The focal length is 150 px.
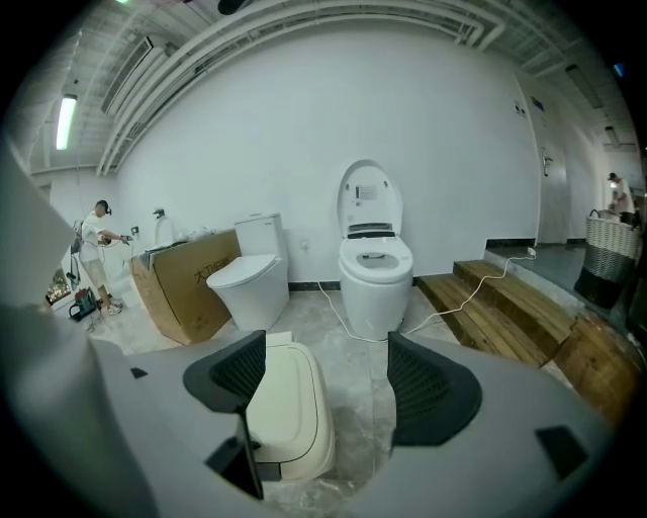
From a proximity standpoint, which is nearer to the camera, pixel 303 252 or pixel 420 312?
pixel 420 312

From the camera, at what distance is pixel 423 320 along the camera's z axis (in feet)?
2.709

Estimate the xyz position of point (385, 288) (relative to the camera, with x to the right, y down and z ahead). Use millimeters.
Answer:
(228, 113, 550)

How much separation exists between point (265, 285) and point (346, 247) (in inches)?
20.78

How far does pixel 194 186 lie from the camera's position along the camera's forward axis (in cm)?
119.2

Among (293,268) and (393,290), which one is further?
(293,268)

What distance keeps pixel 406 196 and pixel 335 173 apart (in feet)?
1.798

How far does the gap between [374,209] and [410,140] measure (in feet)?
2.003

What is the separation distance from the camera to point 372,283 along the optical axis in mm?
569

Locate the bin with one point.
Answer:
(288, 411)

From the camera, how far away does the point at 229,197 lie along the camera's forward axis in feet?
3.881

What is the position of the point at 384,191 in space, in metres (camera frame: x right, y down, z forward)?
(0.396, -0.447, 0.934)

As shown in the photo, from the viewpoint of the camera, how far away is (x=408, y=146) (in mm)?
867

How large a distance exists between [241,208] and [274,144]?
0.605 m

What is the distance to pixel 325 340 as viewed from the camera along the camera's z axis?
809mm

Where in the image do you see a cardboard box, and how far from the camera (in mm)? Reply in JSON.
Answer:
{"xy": [186, 278], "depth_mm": 717}

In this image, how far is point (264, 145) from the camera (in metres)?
1.002

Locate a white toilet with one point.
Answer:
(374, 267)

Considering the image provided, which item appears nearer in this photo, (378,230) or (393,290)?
(393,290)

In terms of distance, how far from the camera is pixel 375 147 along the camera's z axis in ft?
2.987
